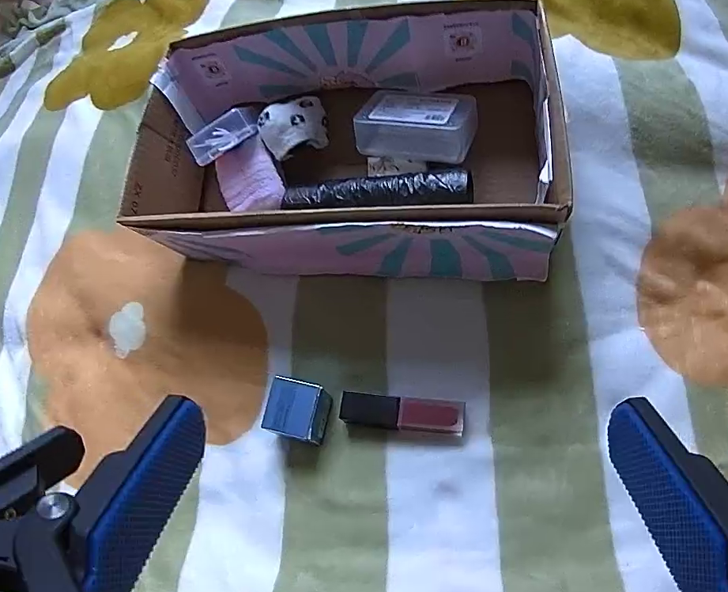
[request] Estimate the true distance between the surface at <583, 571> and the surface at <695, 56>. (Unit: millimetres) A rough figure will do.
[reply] around 410 millimetres
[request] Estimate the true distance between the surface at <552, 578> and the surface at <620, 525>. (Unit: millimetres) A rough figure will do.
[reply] around 51 millimetres
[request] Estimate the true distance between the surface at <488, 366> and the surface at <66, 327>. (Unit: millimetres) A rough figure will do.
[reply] around 356 millimetres
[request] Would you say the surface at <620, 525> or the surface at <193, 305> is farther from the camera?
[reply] the surface at <193, 305>
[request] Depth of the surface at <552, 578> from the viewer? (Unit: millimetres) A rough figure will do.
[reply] around 231 millimetres
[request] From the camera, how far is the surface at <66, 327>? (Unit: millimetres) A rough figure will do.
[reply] around 375 millimetres
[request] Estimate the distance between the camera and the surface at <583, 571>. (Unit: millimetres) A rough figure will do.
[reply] around 227 millimetres
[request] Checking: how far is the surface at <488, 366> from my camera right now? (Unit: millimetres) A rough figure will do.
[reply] around 303 millimetres
